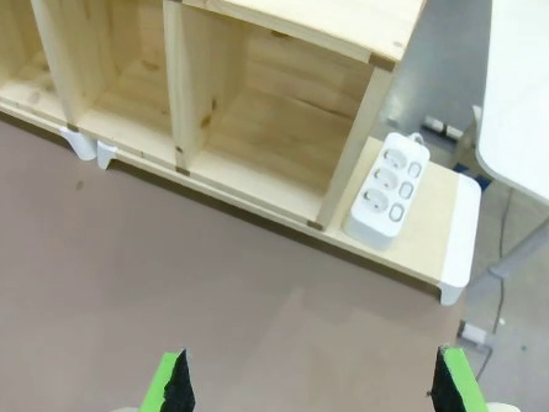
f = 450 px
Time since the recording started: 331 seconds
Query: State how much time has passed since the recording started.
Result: 331 seconds have passed since the recording started.
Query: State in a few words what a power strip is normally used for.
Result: Powering several electrical devices
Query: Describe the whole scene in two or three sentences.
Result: A low, light wooden shelf unit with empty open compartments stands on a brownish surface, with a white power strip resting on the ledge at its right end. Part of a white tabletop and some cables are visible on the right. Two green and black gripper fingers reach in from the bottom edge.
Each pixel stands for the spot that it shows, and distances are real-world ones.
Query: Let me check the distance from point 189,21 to point 274,369. Tell me briefly.
Result: From point 189,21 to point 274,369 it is 40.6 centimeters.
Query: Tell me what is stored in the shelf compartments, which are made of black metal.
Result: The visible shelf compartments are made of light wood, not black metal, and they look empty.
Query: Work out how far the white power strip at pixel 388,190 is from point 402,283. Use a full sentence.
Result: Going straight from the white power strip at pixel 388,190 to point 402,283 covers 13.6 centimeters.
Query: what depth is the white power strip at pixel 388,190 at
Use a full sentence.
Result: The white power strip at pixel 388,190 appears at a camera distance of 58.0 centimeters.
Query: Is point 222,69 further away from the camera than point 189,21?
Result: yes
